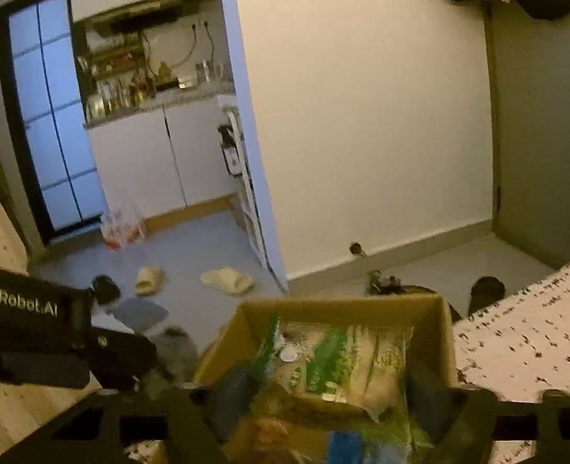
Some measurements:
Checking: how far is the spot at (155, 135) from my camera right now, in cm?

That's 223.3 cm.

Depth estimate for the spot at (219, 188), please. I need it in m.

I'd say 2.429 m.

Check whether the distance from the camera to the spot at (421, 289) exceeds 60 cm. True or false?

true

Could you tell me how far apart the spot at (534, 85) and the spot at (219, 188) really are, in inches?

Roughly 73.0 in.

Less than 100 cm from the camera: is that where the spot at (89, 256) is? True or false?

false

